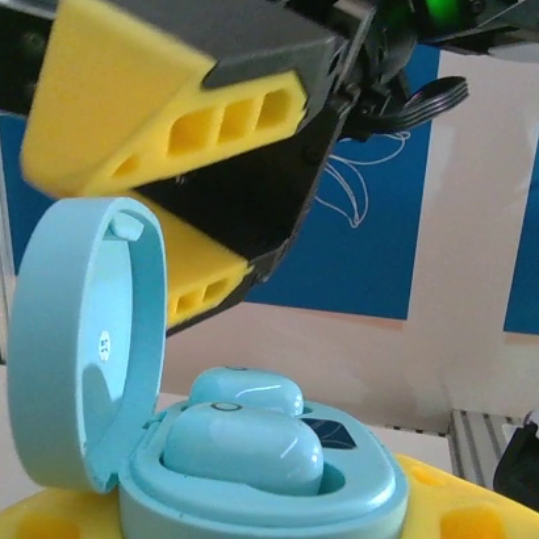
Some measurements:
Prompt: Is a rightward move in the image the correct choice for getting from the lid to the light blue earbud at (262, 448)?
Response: Yes

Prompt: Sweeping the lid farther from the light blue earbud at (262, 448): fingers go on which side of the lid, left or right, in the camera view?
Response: Right

